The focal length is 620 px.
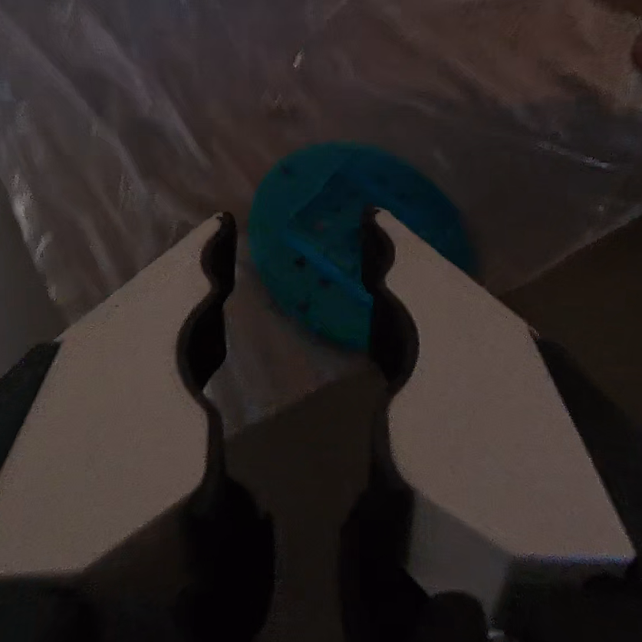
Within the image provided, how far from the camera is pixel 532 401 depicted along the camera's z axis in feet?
0.280

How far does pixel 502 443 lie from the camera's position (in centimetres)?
7.9

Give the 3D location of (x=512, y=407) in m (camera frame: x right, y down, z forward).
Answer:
(0.026, 0.011, 0.084)

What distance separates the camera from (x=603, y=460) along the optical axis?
0.078 m

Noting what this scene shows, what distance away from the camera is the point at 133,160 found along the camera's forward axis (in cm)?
19.5

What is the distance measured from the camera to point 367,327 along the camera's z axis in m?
0.198

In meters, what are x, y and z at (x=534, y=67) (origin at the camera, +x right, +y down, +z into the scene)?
(0.096, -0.115, 0.271)

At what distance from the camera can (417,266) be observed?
11.2 cm

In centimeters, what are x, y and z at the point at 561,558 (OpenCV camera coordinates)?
(2.5, 2.4, 6.7)

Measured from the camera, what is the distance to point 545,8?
287mm

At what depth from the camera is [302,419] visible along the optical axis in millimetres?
188

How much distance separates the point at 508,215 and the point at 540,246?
1.7 cm

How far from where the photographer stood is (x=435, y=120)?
0.242 meters
